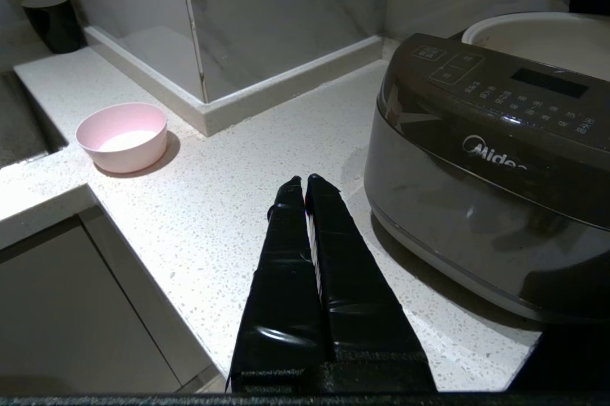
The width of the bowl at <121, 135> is 12.1 cm.
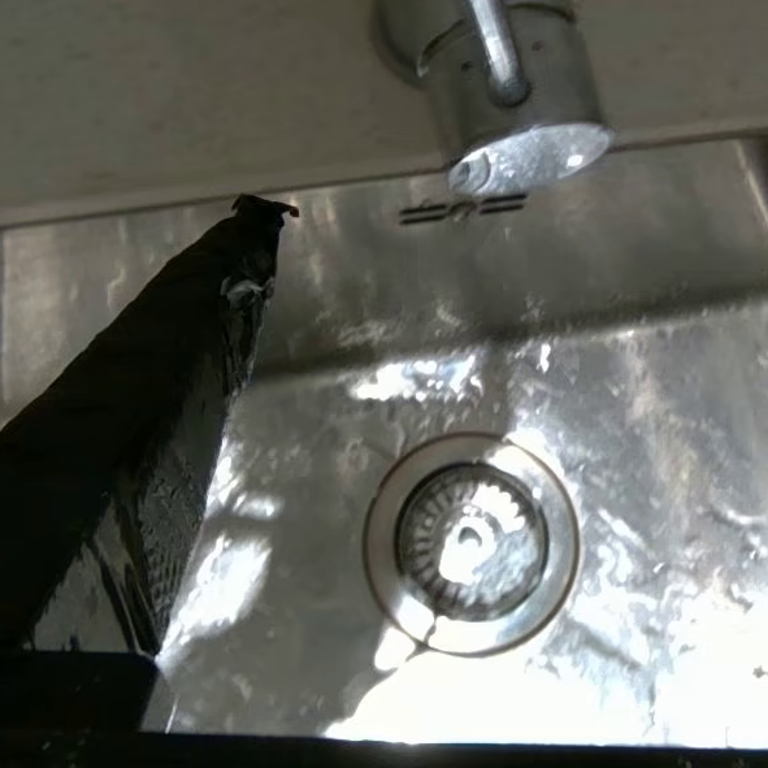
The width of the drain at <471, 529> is 11.3 cm.
